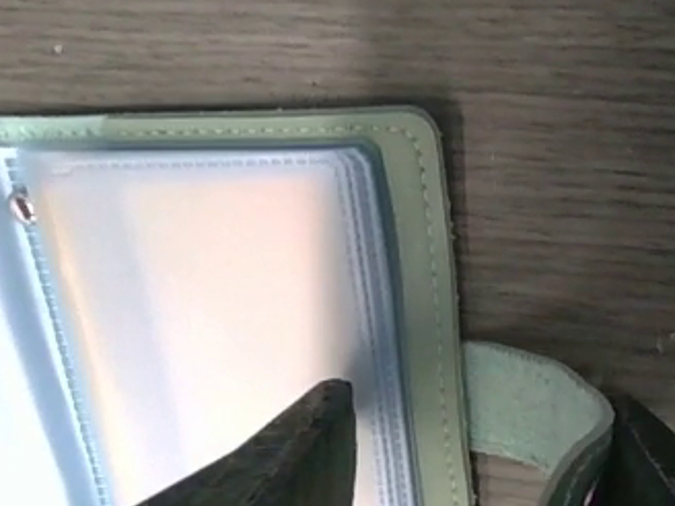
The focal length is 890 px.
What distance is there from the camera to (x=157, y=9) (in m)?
0.15

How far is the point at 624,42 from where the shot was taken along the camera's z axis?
126mm

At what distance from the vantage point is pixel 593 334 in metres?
0.14

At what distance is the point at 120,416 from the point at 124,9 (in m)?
0.07

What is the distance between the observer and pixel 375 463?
0.16 meters

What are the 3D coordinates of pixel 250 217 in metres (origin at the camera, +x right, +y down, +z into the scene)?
(-0.014, -0.006, 0.150)

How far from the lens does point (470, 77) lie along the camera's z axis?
0.449 ft

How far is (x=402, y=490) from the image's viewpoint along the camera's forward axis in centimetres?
16.0

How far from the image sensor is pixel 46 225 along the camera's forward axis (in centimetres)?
16.7

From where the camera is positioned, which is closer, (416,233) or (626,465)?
(626,465)

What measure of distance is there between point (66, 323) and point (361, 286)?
0.06 m

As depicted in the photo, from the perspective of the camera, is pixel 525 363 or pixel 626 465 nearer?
pixel 626 465

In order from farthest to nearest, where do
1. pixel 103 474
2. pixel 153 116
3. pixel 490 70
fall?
pixel 103 474
pixel 153 116
pixel 490 70

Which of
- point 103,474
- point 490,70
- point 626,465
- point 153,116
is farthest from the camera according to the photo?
point 103,474

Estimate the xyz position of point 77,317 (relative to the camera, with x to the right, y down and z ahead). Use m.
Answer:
(-0.046, 0.012, 0.171)

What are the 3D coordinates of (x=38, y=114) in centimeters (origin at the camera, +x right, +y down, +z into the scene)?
(-5.1, -2.4, 16.9)

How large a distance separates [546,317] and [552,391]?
13mm

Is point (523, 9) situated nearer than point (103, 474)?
Yes

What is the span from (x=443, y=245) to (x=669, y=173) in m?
0.04

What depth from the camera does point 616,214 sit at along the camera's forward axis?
0.442 ft

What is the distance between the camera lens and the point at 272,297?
0.15 metres

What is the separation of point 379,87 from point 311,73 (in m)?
0.01
